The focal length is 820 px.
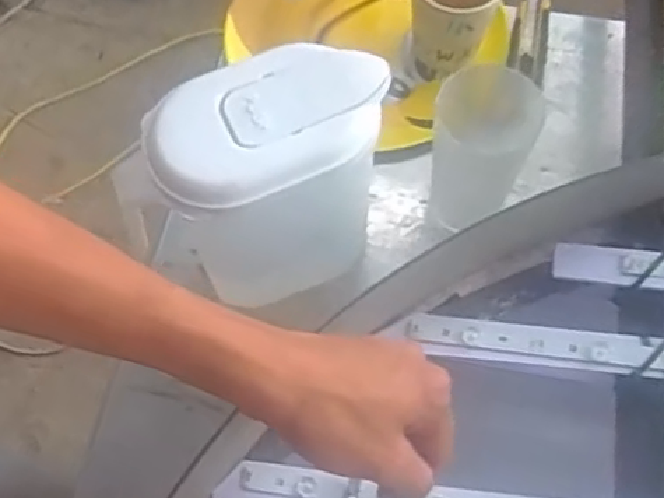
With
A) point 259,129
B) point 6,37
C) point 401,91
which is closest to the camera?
point 259,129

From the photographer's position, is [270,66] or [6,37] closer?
[270,66]

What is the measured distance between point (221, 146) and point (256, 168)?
0.086 feet

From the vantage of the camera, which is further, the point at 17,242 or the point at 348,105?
the point at 348,105

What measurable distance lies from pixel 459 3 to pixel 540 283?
0.778 ft

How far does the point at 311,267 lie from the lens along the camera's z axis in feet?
2.21

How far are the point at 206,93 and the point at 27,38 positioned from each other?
1477mm

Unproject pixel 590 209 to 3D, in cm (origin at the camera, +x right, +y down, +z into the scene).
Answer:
(16.9, -2.6, 53.6)

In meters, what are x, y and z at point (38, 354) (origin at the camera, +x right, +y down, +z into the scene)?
(-0.515, 0.185, 1.427)

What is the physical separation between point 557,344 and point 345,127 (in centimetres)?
18.5

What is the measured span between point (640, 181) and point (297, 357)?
10.86 inches

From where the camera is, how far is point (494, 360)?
1.683 feet

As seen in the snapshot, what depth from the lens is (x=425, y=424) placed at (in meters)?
0.38

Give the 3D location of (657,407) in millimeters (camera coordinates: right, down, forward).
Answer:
(194, 95, 491)

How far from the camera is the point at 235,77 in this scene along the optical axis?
0.49m

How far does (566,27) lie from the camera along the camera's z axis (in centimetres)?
74.0

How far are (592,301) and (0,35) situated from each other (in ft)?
5.26

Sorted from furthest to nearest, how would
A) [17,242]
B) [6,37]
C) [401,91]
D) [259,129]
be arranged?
[6,37] → [401,91] → [259,129] → [17,242]

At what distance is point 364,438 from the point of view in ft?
1.17

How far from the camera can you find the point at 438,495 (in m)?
0.47

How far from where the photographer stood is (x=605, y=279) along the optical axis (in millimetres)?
523

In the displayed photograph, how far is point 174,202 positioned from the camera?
1.540 ft

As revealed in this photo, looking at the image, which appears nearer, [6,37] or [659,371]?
[659,371]
